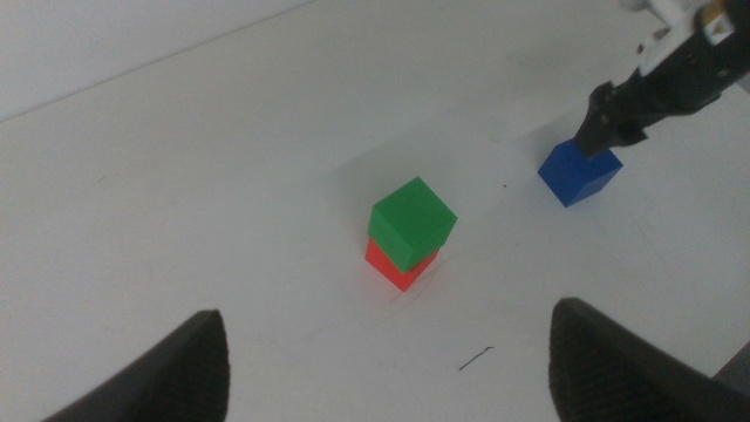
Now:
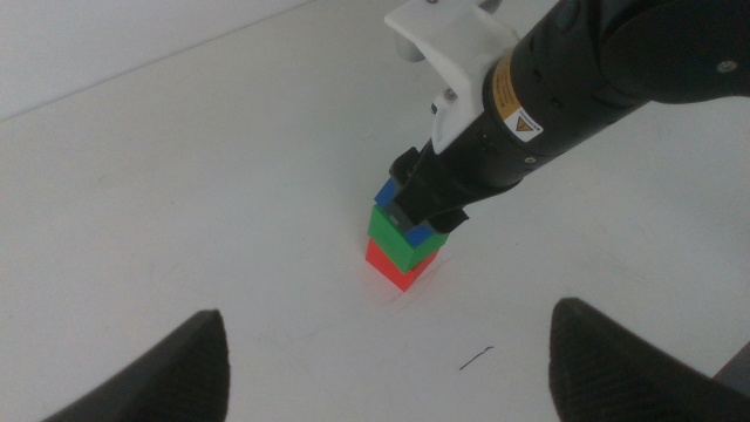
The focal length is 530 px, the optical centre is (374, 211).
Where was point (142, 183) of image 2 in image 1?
[142, 184]
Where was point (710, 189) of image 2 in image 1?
[711, 188]
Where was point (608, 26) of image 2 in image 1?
moved
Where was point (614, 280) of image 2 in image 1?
[614, 280]
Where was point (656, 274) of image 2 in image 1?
[656, 274]
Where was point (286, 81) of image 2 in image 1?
[286, 81]
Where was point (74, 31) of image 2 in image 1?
[73, 31]
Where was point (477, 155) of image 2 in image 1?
moved
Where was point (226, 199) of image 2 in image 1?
[226, 200]
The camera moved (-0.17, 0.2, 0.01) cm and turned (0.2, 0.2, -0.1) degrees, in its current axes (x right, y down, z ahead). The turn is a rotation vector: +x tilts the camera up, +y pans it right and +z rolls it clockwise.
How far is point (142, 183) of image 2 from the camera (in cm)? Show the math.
In image 1: (142, 184)
Lens distortion: small
Corrected for the turn = (142, 184) rotated by (-0.2, -0.2, 0.1) degrees = (140, 185)
Disparity in x = 140 - 142 = -2 px, too small to triangulate
Depth ~ 54.0 cm
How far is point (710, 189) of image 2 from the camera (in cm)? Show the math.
In image 1: (711, 188)
Lens distortion: small
Corrected for the turn = (711, 188) rotated by (-0.2, -0.2, 0.1) degrees = (708, 190)
Disparity in x = 708 - 710 = -2 px, too small to triangulate
Depth ~ 59.2 cm
